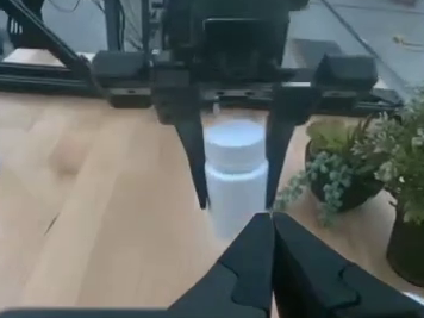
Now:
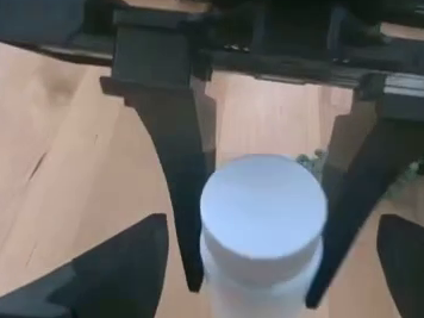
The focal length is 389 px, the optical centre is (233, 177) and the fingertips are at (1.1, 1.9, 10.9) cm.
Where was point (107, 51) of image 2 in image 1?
[148, 86]
